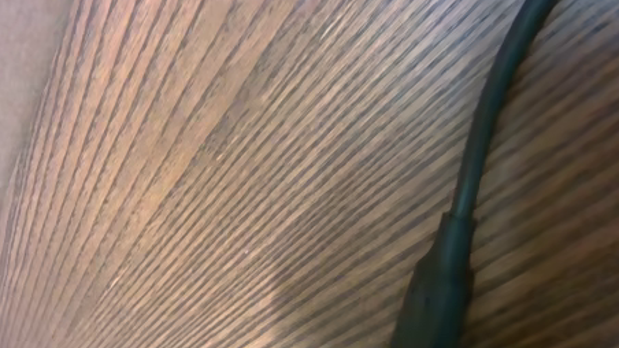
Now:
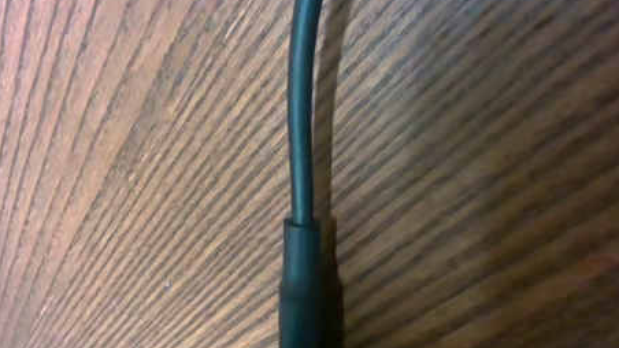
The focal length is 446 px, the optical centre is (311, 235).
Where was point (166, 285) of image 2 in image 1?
[245, 252]
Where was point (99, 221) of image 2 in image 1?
[182, 197]
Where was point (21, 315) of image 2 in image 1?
[89, 288]
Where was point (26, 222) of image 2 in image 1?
[106, 201]
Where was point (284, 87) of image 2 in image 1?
[373, 77]
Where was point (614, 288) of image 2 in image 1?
out of view
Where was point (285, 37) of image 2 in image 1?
[378, 37]
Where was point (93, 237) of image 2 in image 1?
[175, 212]
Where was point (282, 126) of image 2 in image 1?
[369, 111]
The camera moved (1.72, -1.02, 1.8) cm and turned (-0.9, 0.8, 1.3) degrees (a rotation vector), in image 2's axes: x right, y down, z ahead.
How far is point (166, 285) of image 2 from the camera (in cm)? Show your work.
Match in image 1: (245, 252)
Lens distortion: small
With the camera's turn undone = (245, 252) rotated by (0.9, -0.8, -1.3) degrees = (239, 247)
Disparity in x = 239 - 166 = 73 px
Pixels from centre = 239 - 311 = -72 px
Depth = (focal length * move right - pixels from centre * move ahead) / disparity = (446 * 1.72 - (-72) * 1.8) / 73 = (767.12 - (-129.6)) / 73 = 896.72 / 73 = 12.3 cm
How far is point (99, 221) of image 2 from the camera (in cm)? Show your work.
Match in image 1: (182, 197)
Lens distortion: small
With the camera's turn undone = (182, 197) rotated by (0.9, -0.8, -1.3) degrees = (174, 193)
Disparity in x = 174 - 99 = 75 px
Pixels from centre = 174 - 311 = -137 px
Depth = (focal length * move right - pixels from centre * move ahead) / disparity = (446 * 1.72 - (-137) * 1.8) / 75 = (767.12 - (-246.6)) / 75 = 1013.72 / 75 = 13.5 cm
